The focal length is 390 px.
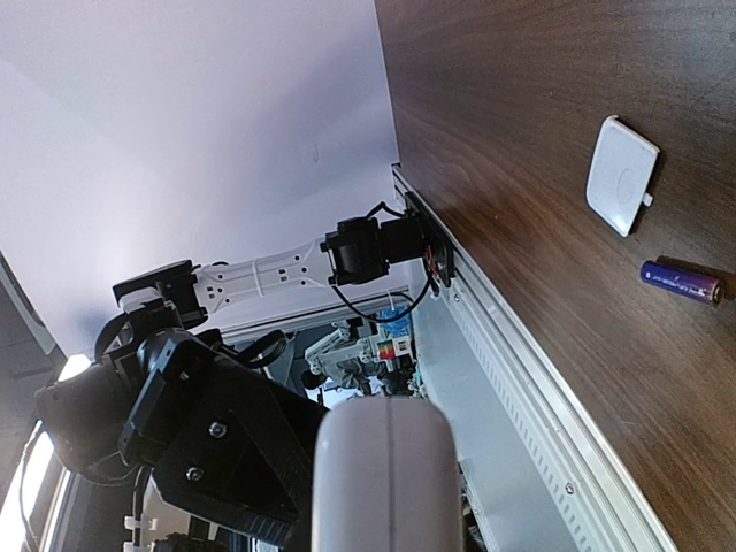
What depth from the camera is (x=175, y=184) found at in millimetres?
650

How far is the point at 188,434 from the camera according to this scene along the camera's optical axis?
0.131 meters

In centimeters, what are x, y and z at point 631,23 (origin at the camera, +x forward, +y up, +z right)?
(11.3, 10.3, 10.7)

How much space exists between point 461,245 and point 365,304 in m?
0.443

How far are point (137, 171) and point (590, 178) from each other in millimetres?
728

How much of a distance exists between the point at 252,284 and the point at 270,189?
0.813 feet

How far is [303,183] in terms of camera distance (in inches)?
27.12

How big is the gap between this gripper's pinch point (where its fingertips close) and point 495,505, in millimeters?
541

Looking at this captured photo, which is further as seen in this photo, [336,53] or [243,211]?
[243,211]

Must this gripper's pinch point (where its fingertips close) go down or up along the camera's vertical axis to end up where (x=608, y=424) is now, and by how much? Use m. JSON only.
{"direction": "down", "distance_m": 0.040}

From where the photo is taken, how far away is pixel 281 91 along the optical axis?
1.952 ft

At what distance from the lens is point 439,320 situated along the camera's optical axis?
2.057 ft

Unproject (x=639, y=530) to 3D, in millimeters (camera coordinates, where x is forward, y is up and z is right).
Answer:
(166, -160, 166)

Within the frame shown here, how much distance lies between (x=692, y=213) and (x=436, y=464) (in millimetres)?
138

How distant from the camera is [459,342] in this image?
530mm

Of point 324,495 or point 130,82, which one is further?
point 130,82

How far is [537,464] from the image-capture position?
0.317 meters

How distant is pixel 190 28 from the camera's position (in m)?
0.512

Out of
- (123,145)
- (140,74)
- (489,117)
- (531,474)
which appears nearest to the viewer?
(489,117)

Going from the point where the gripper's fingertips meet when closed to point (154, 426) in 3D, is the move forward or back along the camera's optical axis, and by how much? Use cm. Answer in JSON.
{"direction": "forward", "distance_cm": 4.3}

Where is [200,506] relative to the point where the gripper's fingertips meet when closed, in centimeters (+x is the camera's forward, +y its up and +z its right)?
(2.4, -3.1, -6.5)

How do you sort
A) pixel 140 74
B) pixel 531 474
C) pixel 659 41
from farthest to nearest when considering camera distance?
pixel 140 74 > pixel 531 474 > pixel 659 41

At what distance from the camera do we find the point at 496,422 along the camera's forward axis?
1.424 ft

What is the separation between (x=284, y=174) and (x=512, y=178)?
1.612 feet

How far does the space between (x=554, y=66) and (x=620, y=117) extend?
57 mm

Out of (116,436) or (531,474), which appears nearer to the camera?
(116,436)

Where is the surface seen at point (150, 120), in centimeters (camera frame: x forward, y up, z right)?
(58.0, 27.3, -39.8)
